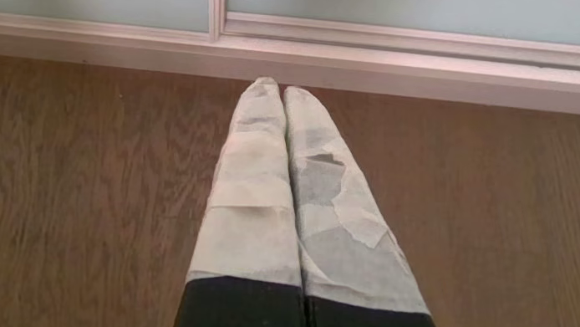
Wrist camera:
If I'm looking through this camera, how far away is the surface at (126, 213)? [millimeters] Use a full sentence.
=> The range from the camera to the surface at (126, 213) is 710 mm.
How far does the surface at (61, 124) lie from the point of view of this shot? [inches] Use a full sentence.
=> Measured from the camera, the surface at (61, 124) is 29.2 in away.
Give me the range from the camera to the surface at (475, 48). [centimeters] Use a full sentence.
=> From where the picture was taken, the surface at (475, 48) is about 75.9 cm away.
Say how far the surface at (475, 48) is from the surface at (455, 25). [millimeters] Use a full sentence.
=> The segment joining the surface at (475, 48) and the surface at (455, 25) has a length of 59 mm.
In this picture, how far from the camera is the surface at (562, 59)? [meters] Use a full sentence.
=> The camera is separated from the surface at (562, 59) by 0.782 m.
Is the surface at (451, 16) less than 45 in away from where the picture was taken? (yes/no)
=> yes
